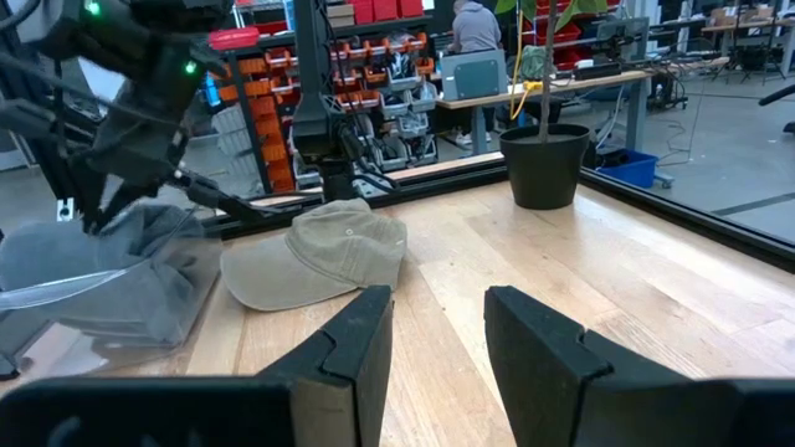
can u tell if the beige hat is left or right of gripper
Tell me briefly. Left for the beige hat.
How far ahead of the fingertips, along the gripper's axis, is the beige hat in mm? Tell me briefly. About 293mm along the axis.
